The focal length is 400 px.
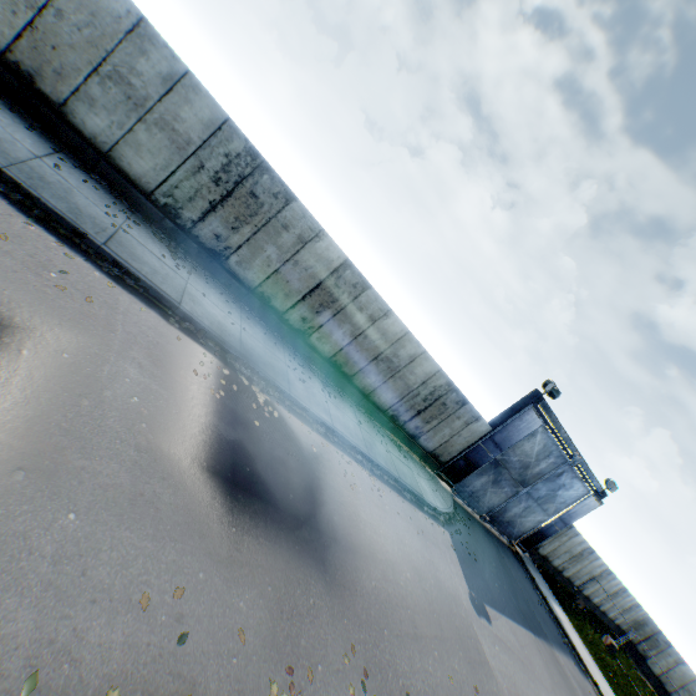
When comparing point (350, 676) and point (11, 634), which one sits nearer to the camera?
point (11, 634)

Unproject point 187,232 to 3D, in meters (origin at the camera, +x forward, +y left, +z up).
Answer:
(11.07, 4.43, 3.23)

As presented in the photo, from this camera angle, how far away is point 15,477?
429 centimetres

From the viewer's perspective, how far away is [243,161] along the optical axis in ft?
34.2

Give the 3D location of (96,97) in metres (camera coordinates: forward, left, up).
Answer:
(9.14, 5.75, 5.76)

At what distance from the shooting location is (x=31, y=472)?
4.45 metres

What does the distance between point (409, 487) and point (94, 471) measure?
11.2 metres

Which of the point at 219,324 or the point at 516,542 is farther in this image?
the point at 516,542

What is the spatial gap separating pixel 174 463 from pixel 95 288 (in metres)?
3.66

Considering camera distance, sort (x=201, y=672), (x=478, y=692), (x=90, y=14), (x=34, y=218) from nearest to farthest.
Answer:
1. (x=201, y=672)
2. (x=34, y=218)
3. (x=90, y=14)
4. (x=478, y=692)

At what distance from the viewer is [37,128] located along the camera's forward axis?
904cm

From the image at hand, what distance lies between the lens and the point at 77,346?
6.13 meters

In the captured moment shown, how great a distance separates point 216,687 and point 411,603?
608 centimetres

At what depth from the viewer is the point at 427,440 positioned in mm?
17691

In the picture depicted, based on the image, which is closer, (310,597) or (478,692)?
(310,597)

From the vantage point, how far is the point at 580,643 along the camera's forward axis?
21.2m

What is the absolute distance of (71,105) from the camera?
912 cm

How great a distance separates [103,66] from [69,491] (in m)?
9.25

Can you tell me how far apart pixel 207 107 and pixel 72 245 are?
475cm

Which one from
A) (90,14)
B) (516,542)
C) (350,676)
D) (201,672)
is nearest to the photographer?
(201,672)

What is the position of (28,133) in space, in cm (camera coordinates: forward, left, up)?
(854, 679, 457)

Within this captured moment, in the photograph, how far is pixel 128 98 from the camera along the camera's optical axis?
9.26 meters

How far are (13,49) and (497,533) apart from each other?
27.2m
